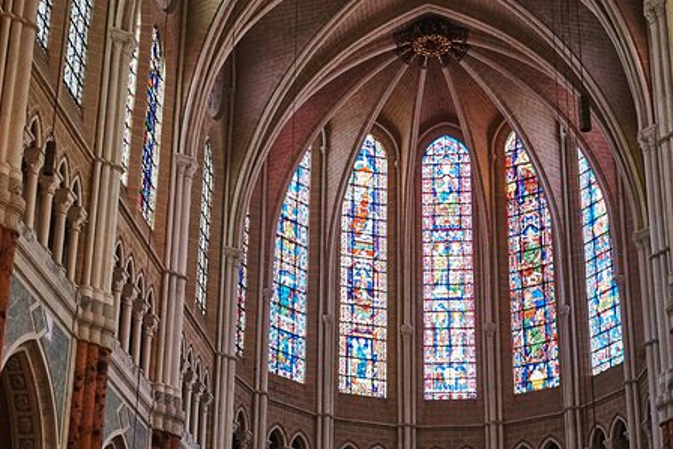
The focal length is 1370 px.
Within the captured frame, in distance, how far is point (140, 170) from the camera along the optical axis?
87.6ft

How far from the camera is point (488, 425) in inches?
1421

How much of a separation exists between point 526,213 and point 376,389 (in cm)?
643

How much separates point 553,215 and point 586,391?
16.4 feet

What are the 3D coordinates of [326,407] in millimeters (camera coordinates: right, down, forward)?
(-255, 4797, 35866)

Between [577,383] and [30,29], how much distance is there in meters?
19.2

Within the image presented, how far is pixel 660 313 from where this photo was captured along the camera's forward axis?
94.8 feet

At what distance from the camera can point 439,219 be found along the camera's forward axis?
39059 millimetres

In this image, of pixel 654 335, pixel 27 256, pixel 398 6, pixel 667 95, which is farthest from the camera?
pixel 398 6

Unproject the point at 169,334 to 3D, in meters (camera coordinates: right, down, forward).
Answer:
(-3.42, 2.24, 27.84)

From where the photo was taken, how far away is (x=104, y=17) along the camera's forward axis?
2472 cm

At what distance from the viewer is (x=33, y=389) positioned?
68.5 feet

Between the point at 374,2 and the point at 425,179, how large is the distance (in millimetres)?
6763

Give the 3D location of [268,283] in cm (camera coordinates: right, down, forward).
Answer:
(-179, 153, 3581)

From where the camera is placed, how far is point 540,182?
37.8 m

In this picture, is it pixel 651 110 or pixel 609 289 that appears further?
pixel 609 289

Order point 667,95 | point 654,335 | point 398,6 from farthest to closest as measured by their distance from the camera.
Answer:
point 398,6
point 654,335
point 667,95

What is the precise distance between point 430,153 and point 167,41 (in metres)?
12.2

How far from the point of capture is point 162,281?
1109 inches

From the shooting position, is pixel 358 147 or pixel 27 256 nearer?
pixel 27 256

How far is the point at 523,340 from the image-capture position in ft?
122

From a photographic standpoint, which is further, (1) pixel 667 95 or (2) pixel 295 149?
(2) pixel 295 149

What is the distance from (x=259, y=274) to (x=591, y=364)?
8757 mm
